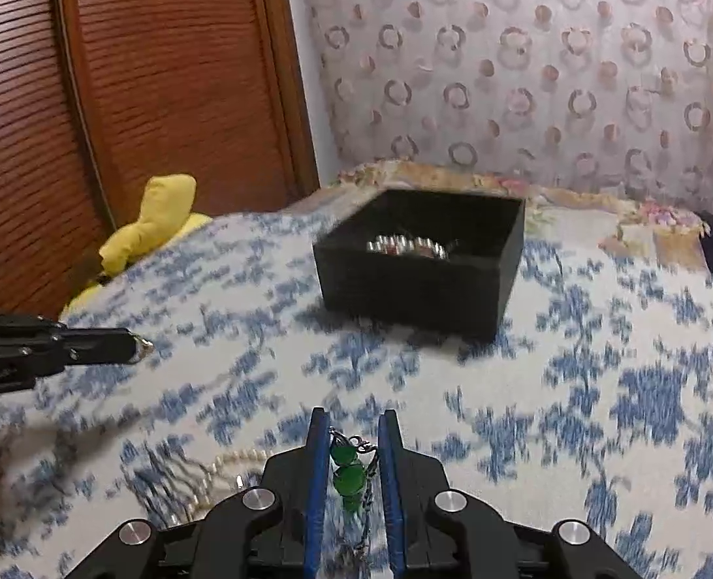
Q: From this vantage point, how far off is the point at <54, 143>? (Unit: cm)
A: 68.5 centimetres
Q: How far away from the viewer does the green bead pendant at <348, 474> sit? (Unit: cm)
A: 12.2 centimetres
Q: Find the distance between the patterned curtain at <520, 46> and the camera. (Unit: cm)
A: 160.2 centimetres
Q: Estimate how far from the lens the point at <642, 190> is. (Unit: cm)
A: 163.1 centimetres
